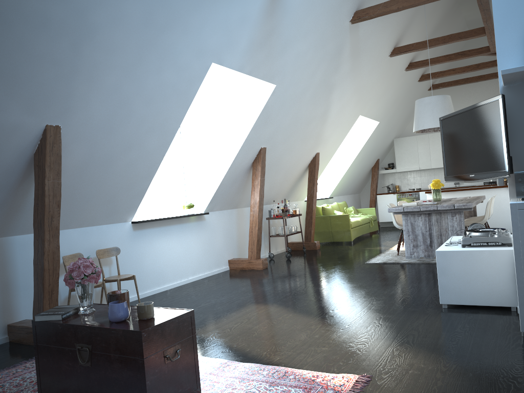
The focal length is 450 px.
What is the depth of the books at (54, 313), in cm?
282.7
